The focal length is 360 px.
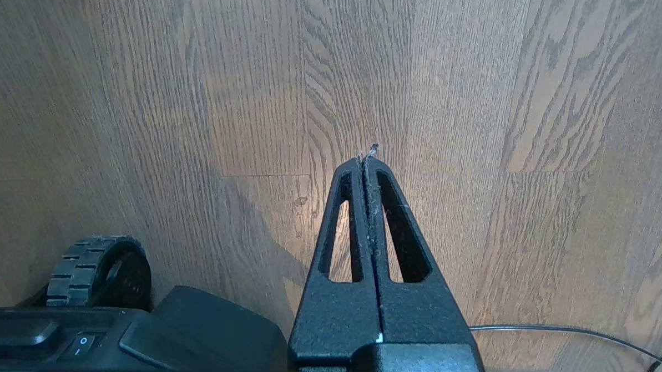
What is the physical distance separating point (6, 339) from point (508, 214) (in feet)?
1.848

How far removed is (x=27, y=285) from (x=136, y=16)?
47.5cm

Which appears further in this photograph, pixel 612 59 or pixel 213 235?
pixel 213 235

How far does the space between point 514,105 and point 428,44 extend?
12.8 centimetres

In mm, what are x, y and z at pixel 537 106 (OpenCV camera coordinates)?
(246, -94, 422)

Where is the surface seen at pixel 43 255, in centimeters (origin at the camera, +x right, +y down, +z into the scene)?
(-44.2, 10.6, 54.7)

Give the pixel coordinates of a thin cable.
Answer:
[566,329]

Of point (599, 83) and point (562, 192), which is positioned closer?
point (599, 83)

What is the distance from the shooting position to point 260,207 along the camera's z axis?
0.497 m

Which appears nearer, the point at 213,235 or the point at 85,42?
the point at 85,42

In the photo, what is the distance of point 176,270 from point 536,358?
0.602 m

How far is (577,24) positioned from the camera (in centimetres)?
38.6

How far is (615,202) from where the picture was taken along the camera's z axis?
0.474m

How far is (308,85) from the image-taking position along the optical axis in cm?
42.6

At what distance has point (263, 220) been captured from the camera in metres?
0.506

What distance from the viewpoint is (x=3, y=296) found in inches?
23.01

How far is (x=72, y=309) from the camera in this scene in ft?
1.188

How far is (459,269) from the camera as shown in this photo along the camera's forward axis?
20.49 inches
